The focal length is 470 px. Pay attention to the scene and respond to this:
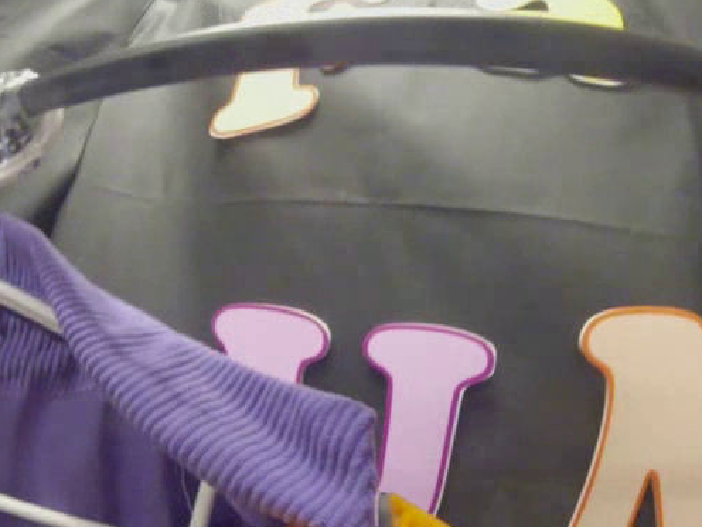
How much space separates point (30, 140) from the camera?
5.48 inches

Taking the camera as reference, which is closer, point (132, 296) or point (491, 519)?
point (491, 519)

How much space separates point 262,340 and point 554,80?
46.7 centimetres

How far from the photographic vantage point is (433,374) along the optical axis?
0.380m

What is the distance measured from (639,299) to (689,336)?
61 mm

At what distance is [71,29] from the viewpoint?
60.4cm

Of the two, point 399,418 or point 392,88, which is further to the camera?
point 392,88

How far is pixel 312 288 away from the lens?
0.454 m

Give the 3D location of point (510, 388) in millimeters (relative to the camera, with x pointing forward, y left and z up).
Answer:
(356, -137, -120)

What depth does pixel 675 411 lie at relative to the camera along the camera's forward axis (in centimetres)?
28.8

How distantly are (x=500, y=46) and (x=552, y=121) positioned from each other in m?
0.395

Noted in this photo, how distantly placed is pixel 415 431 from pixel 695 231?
0.344m

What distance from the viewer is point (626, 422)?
0.302 metres

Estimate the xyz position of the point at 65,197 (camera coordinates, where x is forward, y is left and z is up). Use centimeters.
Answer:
(60.6, 44.9, 13.0)

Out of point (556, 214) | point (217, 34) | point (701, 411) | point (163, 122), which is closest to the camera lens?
point (217, 34)

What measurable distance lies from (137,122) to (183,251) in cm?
29.5

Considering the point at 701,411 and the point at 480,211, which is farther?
the point at 480,211

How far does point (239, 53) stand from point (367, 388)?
0.354 m

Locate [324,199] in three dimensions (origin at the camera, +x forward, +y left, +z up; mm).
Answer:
(485, 28, 80)

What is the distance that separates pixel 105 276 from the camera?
1.801 feet

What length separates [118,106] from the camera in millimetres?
656

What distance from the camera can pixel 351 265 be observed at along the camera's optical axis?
0.447 metres

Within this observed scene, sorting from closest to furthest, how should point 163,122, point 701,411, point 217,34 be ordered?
1. point 217,34
2. point 701,411
3. point 163,122
